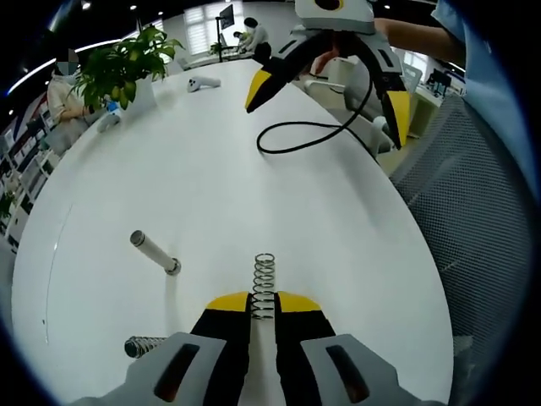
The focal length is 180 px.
Checking: how far is the spring located at [264, 283] from the point at [258, 100], in cm? Format: JSON
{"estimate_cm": 17.0}
What's the additional depth of the point at [258, 100] compared with the bare pin located at [154, 252], in cm? Format: JSON
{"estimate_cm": 4.5}
Estimate the camera's range to the point at [187, 79]. Answer in cm. Format: JSON
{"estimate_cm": 72.0}
closer to camera: the spring located at [264, 283] or the point at [366, 199]? Format: JSON
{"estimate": "spring located at [264, 283]"}
Please compute the straight-line distance between the bare pin located at [154, 252] and the point at [156, 90]. Answer in cm. Format: JSON
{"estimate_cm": 108.7}
What's the spatial distance between the point at [154, 316] and the point at [243, 282], in cm? Format: JSON
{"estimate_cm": 9.0}
From this vantage point, how far off is the point at [243, 282], in cm? Format: JSON
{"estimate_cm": 13.5}
Please identify which of the point at [347, 112] and the point at [154, 316] is nearest the camera. Format: JSON
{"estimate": "point at [154, 316]"}
